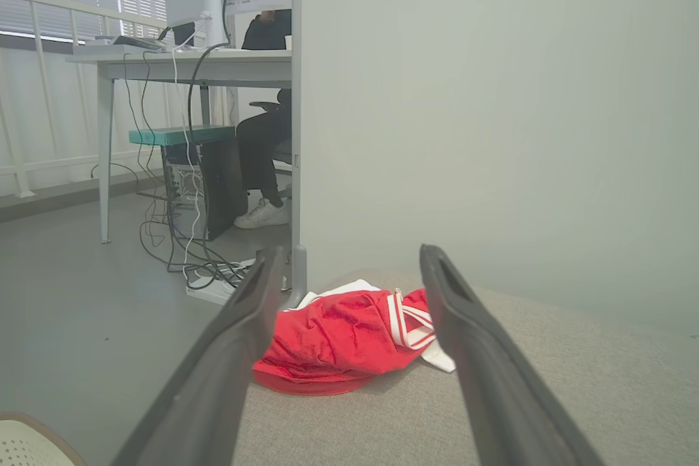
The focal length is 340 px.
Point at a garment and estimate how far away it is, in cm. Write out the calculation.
Position in the image: (344, 337)
Edges: (331, 294), (353, 389)
Apparent size = sqrt((353 - 331)^2 + (389 - 294)^2) = 98 px
Actual size ≈ 10.3 cm
Depth = focal length * actual size / apparent size = 340 * 10.3 / 98 = 35.7 cm
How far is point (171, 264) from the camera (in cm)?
143.9
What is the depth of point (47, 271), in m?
1.335
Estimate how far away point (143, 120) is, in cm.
245.8
